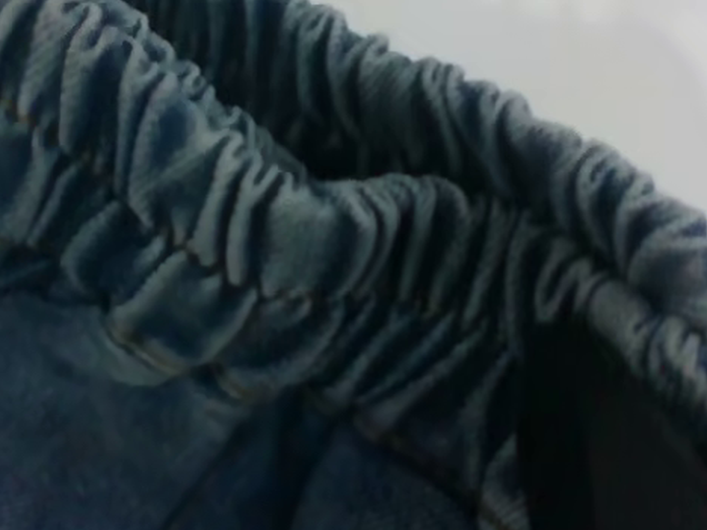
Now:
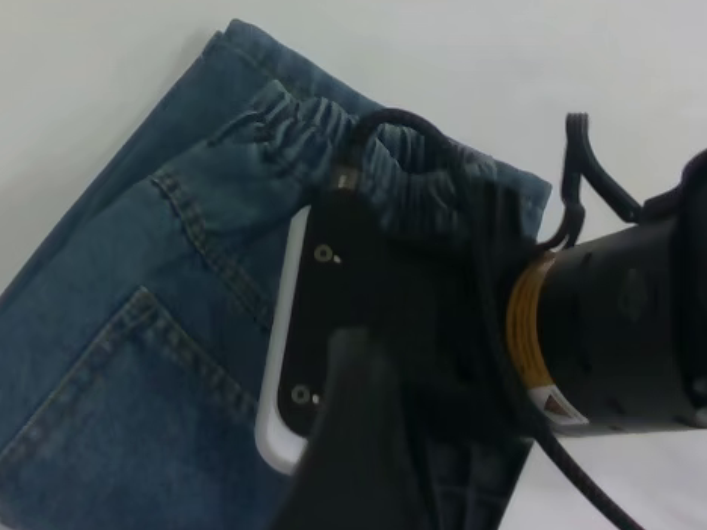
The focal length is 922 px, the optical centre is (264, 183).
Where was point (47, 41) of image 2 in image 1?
out of view
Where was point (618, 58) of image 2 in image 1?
out of view
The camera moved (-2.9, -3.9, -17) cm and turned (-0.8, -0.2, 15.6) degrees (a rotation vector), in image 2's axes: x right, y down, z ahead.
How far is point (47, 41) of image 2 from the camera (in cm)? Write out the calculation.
In image 1: out of view, so can't triangulate
Depth ≈ 44.0 cm
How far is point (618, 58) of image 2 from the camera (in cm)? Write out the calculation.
In image 1: out of view, so can't triangulate
Depth ≈ 52.2 cm
